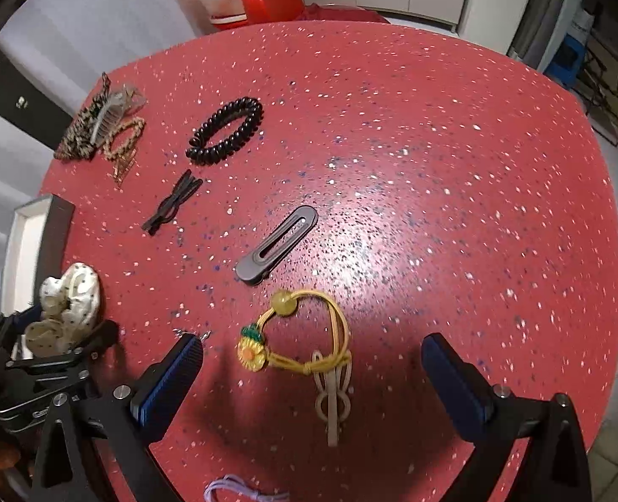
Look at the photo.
Depth of the beige bunny clip near 333,400 from the viewer?
12.3 centimeters
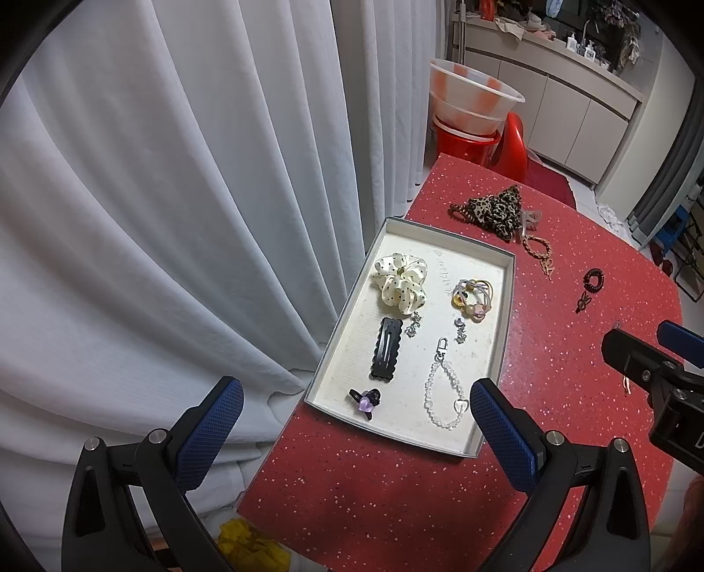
Depth of the cream dotted scrunchie near 401,281 from the viewer?
32.2 centimeters
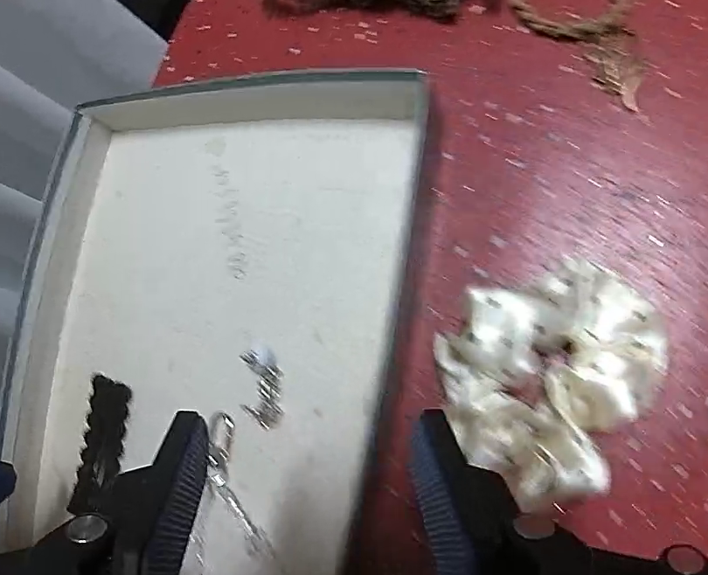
Depth of the box near 405,238 from the viewer?
19.4 centimeters
